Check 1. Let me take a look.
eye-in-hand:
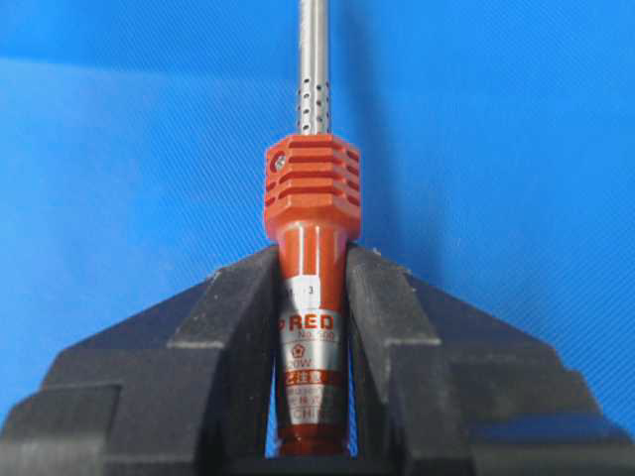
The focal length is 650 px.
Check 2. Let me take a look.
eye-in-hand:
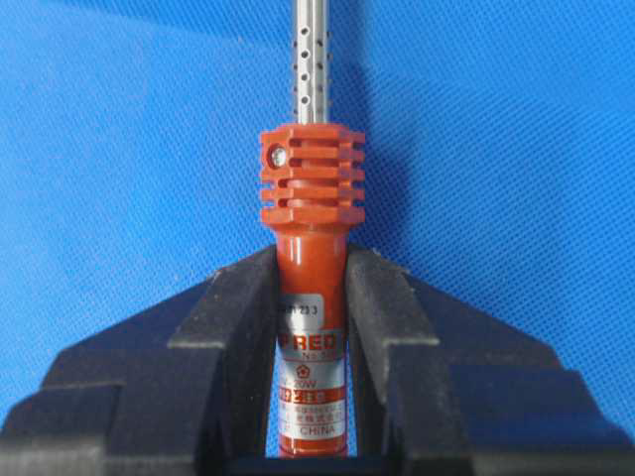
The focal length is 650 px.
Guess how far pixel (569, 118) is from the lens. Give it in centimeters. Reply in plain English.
The camera sees pixel (569, 118) at a depth of 15 cm.
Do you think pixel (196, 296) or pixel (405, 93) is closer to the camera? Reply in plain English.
Checking pixel (196, 296) against pixel (405, 93), the one with less depth is pixel (196, 296).
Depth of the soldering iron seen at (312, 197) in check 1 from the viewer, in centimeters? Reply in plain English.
The soldering iron seen at (312, 197) in check 1 appears at a camera distance of 15 cm.
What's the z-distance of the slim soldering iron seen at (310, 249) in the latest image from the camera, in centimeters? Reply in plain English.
The depth at the slim soldering iron seen at (310, 249) in the latest image is 15 cm.
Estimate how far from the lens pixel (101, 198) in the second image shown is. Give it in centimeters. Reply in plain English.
Seen from the camera, pixel (101, 198) in the second image shown lies at a depth of 17 cm.
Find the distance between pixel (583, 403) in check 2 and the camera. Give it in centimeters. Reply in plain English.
The depth of pixel (583, 403) in check 2 is 7 cm.
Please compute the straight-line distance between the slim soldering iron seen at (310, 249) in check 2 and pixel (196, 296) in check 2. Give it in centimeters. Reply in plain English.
The vector from the slim soldering iron seen at (310, 249) in check 2 to pixel (196, 296) in check 2 has a length of 4 cm.
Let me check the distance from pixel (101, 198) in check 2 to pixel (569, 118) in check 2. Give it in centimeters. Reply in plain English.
The distance of pixel (101, 198) in check 2 from pixel (569, 118) in check 2 is about 12 cm.
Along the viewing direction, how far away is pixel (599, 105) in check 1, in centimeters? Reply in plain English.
Pixel (599, 105) in check 1 sits 18 cm from the camera.
